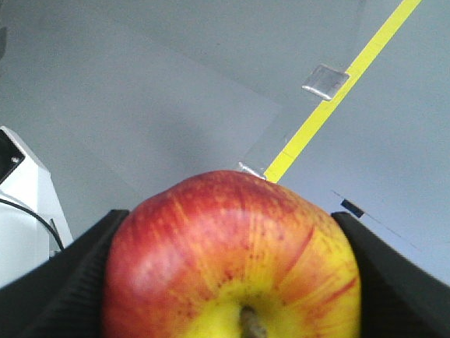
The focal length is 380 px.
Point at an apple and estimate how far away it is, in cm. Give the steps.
Position in the image: (225, 258)
Edge pixels: (108, 256), (353, 256)
Span in the image = 353 − 108 = 245 px
Real span ≈ 6.2 cm
Distance = focal length × real span ÷ span in the image = 380 × 6.2 ÷ 245 = 9.6 cm
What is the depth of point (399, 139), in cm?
113.7
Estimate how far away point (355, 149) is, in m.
1.166
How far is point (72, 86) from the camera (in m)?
1.784
